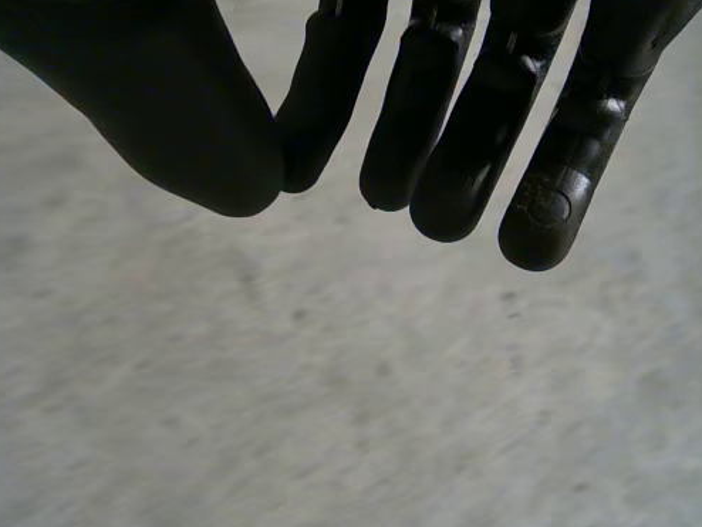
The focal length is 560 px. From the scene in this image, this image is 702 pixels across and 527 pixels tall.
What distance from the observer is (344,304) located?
1.917ft

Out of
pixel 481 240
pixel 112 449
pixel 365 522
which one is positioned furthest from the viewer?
pixel 481 240

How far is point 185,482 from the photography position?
1.640ft

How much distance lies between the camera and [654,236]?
792 mm

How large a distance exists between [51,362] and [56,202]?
138 mm

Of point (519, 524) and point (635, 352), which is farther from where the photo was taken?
point (635, 352)

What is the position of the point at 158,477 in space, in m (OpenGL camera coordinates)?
(-0.167, -0.186, -0.491)

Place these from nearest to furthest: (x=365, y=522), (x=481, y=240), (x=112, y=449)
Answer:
(x=112, y=449) < (x=365, y=522) < (x=481, y=240)

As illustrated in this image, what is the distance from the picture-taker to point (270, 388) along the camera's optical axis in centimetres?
54.2

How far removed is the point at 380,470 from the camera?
574 mm

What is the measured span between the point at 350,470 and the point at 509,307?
0.268 metres

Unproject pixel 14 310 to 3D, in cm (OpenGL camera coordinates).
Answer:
(-27.7, -3.9, -46.7)

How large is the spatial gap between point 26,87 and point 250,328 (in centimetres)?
29.3

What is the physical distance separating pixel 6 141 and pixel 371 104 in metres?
0.361

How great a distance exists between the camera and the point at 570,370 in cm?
69.4

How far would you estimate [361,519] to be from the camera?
0.559 m

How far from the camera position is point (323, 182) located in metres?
0.596

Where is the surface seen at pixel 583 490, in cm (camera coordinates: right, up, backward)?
(28.3, -27.7, -67.5)

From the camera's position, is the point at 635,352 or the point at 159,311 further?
the point at 635,352

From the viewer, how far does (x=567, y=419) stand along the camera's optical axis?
68.2 centimetres

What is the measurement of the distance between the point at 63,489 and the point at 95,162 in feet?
0.917

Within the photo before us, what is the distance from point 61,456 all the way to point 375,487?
291 millimetres

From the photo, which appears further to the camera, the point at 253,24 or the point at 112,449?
the point at 253,24
